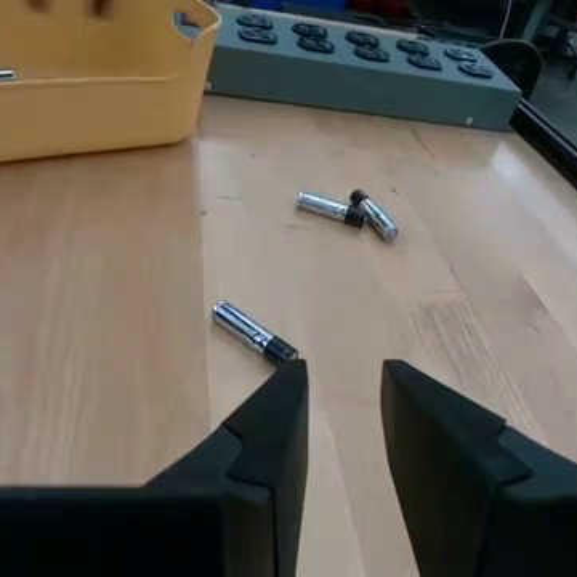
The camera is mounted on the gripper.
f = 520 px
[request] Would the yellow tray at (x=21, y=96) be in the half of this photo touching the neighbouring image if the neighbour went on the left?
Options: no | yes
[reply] yes
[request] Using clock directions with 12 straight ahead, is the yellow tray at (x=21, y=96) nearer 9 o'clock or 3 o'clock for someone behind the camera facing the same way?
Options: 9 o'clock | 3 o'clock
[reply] 9 o'clock
